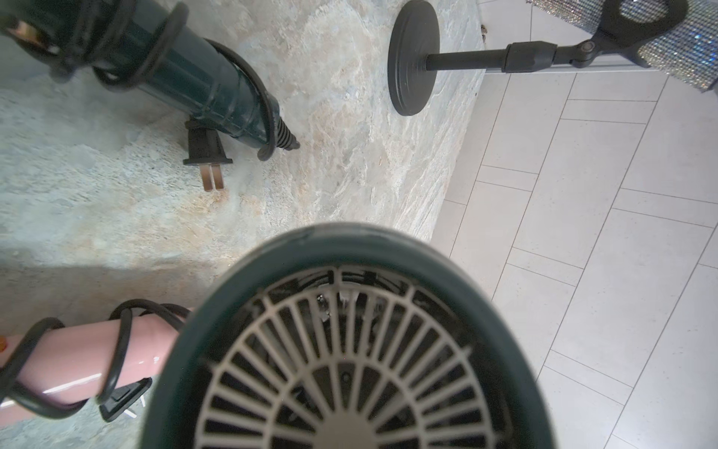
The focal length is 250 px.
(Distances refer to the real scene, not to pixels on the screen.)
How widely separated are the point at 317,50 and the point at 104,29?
5.88 inches

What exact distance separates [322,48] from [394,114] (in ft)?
0.457

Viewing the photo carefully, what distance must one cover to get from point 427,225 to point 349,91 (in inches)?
14.48

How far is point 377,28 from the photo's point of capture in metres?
0.252

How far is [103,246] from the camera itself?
13.7 centimetres

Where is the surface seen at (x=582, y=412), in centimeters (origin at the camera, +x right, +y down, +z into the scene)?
(49.8, 35.4, 53.3)

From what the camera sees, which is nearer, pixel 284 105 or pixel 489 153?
pixel 284 105

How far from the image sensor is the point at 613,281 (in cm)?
50.6

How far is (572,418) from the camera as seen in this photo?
542 millimetres

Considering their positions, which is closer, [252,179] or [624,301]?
[252,179]

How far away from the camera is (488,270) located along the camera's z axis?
0.629 metres

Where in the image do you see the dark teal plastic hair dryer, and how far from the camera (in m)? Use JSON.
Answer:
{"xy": [217, 89], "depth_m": 0.124}

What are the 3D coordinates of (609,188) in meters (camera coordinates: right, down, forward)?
(0.534, -0.090, 0.514)

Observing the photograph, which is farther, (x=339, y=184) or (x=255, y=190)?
(x=339, y=184)

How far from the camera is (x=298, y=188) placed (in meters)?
0.234

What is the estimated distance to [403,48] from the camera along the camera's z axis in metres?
0.275

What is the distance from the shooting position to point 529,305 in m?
0.583

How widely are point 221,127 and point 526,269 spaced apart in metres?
0.675
